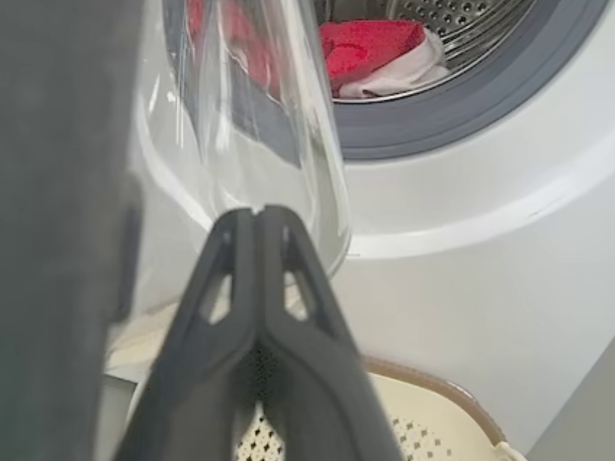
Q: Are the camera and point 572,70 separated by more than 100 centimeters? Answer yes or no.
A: No.
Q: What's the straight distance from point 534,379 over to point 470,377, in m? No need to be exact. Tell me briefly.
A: The distance of point 534,379 from point 470,377 is about 0.05 meters.
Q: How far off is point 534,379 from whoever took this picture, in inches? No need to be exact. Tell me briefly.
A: The estimated depth of point 534,379 from the camera is 24 inches.
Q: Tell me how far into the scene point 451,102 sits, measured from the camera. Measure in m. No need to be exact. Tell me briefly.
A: Point 451,102 appears at a camera distance of 0.49 meters.
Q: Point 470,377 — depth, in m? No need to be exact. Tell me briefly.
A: Looking through the camera, point 470,377 is about 0.62 meters away.
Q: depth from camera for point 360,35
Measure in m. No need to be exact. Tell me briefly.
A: The depth of point 360,35 is 0.55 meters.
